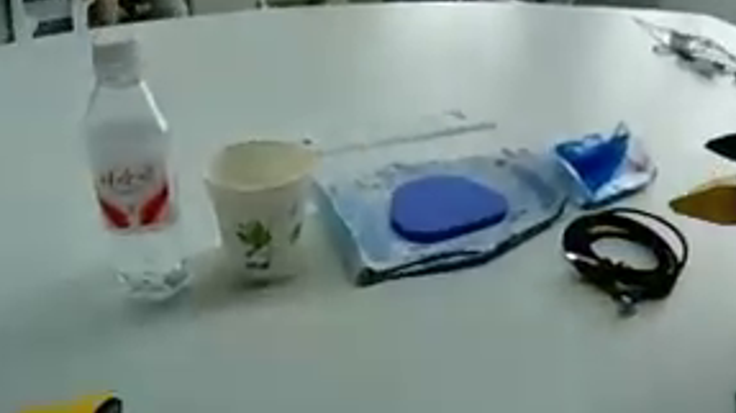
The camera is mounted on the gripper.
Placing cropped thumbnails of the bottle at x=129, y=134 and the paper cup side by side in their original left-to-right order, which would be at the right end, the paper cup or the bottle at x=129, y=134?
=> the paper cup
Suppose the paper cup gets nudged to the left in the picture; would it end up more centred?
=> no
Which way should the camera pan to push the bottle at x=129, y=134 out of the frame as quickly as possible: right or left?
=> right
